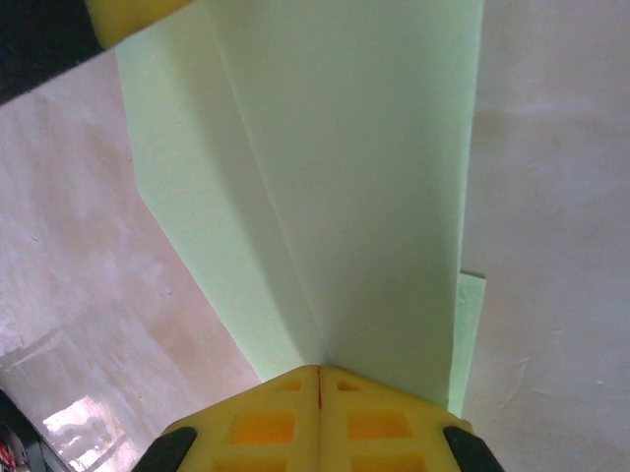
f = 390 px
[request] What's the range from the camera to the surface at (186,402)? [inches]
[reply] Looks like 5.5 inches.
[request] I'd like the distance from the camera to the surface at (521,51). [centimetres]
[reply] I'd estimate 5.4 centimetres.
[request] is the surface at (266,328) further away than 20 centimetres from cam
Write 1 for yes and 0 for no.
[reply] 0
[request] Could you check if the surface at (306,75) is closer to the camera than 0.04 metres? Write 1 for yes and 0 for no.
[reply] 0
